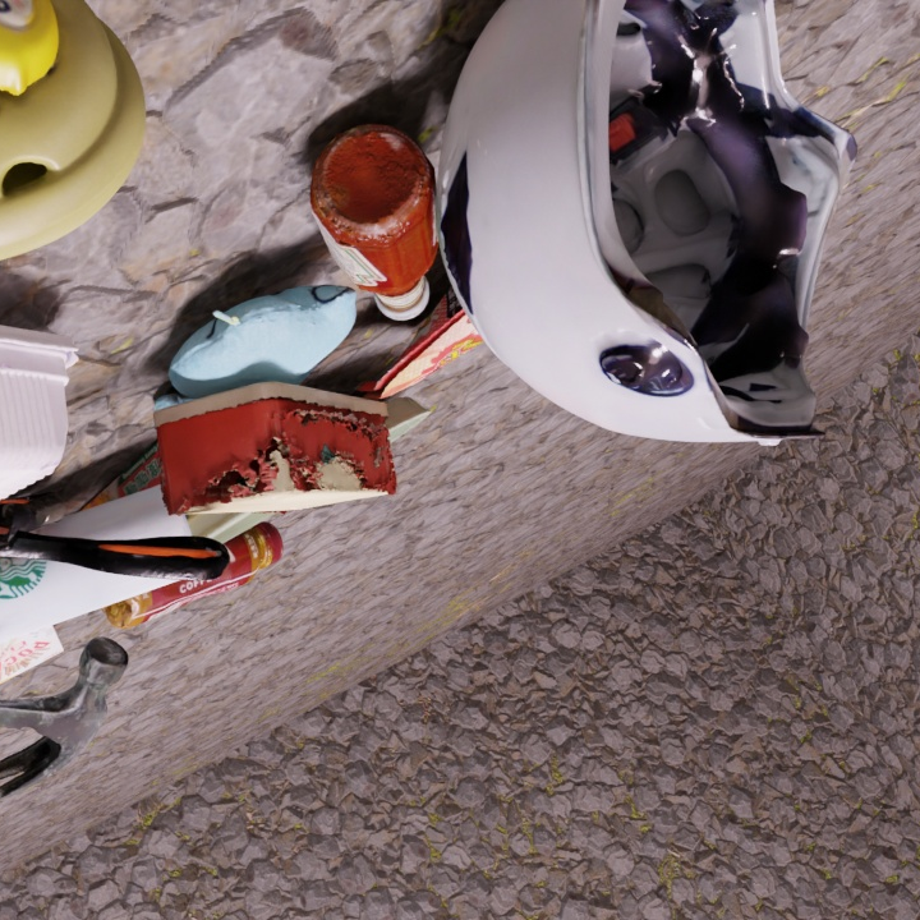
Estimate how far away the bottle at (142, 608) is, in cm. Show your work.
Opposite edges: (114, 627), (280, 535)
Actual span: about 16.4 cm
Span in the image = sqrt((280 - 114)^2 + (627 - 535)^2) = 190 px
Focal length: about 1170 px
Distance = focal length * actual span / span in the image = 1170 * 16.4 / 190 = 101.0 cm
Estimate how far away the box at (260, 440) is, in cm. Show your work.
Opposite edges: (160, 460), (388, 433)
Actual span: about 13.9 cm
Span in the image = sqrt((388 - 160)^2 + (460 - 433)^2) = 230 px
Distance = focal length * actual span / span in the image = 1170 * 13.9 / 230 = 70.7 cm
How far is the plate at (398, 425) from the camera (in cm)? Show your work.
Opposite edges: (203, 536), (430, 410)
Actual span: about 20.3 cm
Span in the image = sqrt((430 - 203)^2 + (536 - 410)^2) = 260 px
Distance = focal length * actual span / span in the image = 1170 * 20.3 / 260 = 91.3 cm
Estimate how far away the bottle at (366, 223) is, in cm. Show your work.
Opposite edges: (379, 124), (389, 319)
Actual span: about 10.6 cm
Span in the image = sqrt((389 - 379)^2 + (319 - 124)^2) = 195 px
Distance = focal length * actual span / span in the image = 1170 * 10.6 / 195 = 63.6 cm
